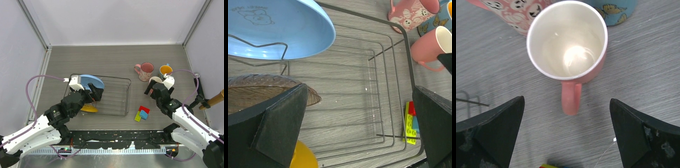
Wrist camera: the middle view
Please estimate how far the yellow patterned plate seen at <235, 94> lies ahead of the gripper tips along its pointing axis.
18 mm.
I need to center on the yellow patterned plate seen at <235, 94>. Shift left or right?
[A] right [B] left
B
